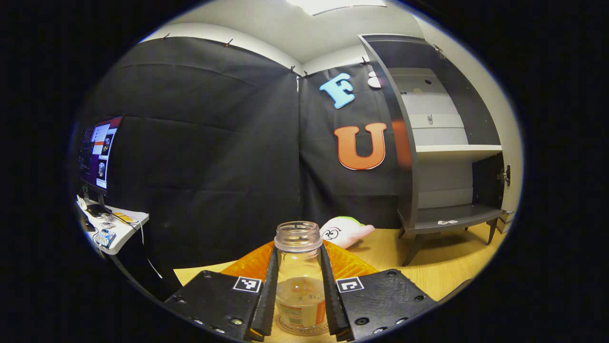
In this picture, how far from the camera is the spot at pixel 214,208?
Maybe 25.6 inches.
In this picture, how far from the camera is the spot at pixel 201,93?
Maybe 21.9 inches.
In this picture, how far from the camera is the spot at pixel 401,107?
Maybe 10.9 inches.
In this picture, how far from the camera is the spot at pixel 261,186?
Maybe 31.7 inches.
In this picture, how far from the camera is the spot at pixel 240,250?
Maybe 27.5 inches.
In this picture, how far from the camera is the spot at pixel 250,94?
Maybe 30.9 inches.
